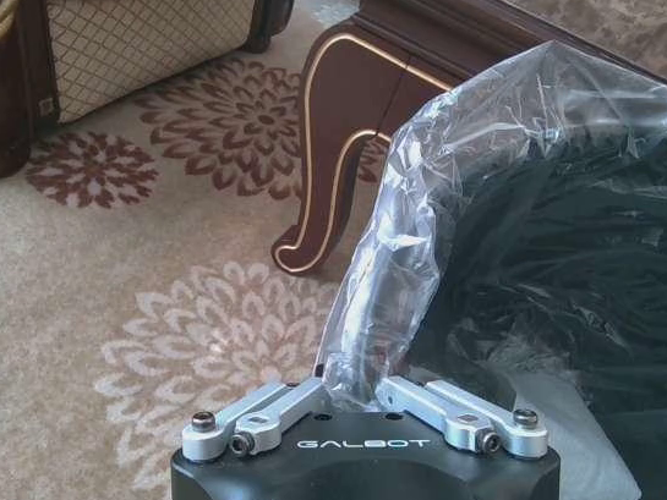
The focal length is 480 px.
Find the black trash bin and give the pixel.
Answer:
[566,268]

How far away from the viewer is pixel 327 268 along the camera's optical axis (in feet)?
2.830

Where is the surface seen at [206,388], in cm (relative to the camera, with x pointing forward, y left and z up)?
(63.8, 17.1, -18.6)

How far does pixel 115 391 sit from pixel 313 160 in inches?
15.75

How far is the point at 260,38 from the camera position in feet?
4.249

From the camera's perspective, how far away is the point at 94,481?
20.53 inches

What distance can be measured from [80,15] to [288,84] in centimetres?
60.2

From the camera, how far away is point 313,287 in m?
0.821

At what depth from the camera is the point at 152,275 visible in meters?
0.733

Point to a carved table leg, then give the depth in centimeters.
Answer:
(333, 169), 67.0 centimeters

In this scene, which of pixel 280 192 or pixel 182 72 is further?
pixel 182 72

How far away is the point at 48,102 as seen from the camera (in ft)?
2.544

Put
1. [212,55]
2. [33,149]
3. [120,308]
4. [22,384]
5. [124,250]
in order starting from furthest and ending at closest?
[212,55]
[33,149]
[124,250]
[120,308]
[22,384]

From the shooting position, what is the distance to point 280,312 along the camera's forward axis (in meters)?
0.764

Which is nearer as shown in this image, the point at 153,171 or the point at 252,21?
the point at 153,171

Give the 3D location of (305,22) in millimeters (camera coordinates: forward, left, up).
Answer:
(1598, 93, 750)

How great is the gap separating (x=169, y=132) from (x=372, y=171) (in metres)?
0.446

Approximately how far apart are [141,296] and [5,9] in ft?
1.361

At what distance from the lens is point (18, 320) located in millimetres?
618
